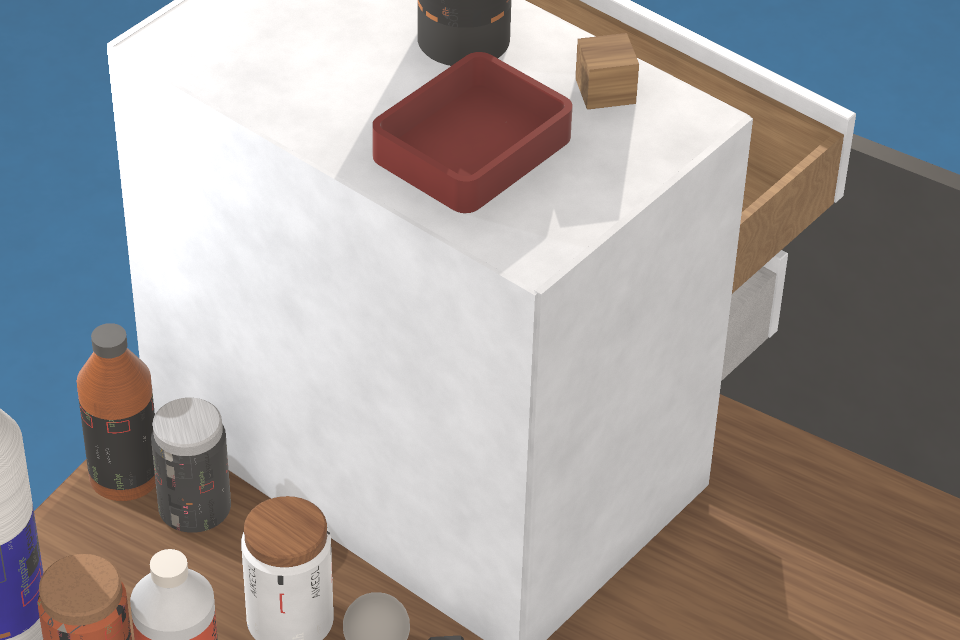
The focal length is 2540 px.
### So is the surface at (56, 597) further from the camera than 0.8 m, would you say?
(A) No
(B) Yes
B

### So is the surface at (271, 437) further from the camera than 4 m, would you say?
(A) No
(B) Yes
A

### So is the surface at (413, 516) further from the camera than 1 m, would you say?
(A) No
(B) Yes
B

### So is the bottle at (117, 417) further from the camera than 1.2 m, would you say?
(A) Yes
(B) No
A

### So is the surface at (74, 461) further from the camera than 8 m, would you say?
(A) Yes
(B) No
B

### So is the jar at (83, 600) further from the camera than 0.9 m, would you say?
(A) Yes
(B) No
A

